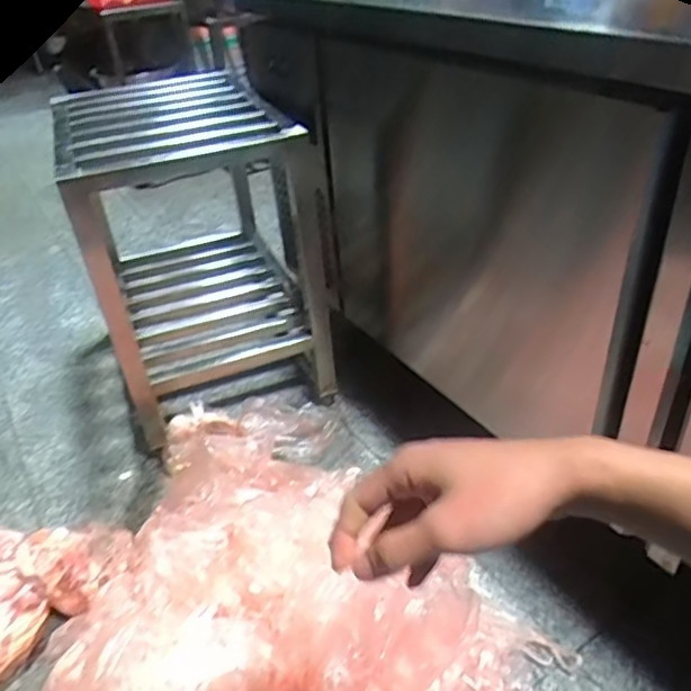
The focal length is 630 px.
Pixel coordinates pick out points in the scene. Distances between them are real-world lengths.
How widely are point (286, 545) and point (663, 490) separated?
0.592 m

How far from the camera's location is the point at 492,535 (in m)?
0.348

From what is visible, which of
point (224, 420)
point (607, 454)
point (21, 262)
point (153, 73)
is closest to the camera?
point (607, 454)

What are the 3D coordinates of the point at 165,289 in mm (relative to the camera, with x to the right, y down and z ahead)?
(-487, -151, 1700)

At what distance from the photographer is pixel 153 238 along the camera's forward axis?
2.441m

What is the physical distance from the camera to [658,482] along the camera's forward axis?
32.9cm

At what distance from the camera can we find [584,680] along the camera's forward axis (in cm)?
87.2

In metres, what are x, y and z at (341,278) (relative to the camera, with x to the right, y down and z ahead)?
(-0.009, -0.148, 1.387)

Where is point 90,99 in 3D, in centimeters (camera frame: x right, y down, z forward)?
(-55.3, -53.4, 135.9)

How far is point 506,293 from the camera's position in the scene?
1143 mm

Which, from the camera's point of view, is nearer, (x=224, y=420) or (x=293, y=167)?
(x=293, y=167)

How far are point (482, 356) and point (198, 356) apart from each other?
2.234 feet

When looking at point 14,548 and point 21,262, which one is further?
point 21,262

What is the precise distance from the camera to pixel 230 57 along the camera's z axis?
2.423 metres

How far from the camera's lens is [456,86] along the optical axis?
988 mm

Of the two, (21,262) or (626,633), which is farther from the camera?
(21,262)

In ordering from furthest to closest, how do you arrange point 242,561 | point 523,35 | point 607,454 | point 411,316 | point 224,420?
point 411,316
point 224,420
point 242,561
point 523,35
point 607,454

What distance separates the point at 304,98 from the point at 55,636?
0.955 metres

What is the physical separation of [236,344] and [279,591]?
799mm

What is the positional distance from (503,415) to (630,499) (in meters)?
0.988

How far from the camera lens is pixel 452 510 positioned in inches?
13.90

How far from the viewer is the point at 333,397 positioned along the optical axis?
1364 millimetres

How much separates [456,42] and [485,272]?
16.63 inches
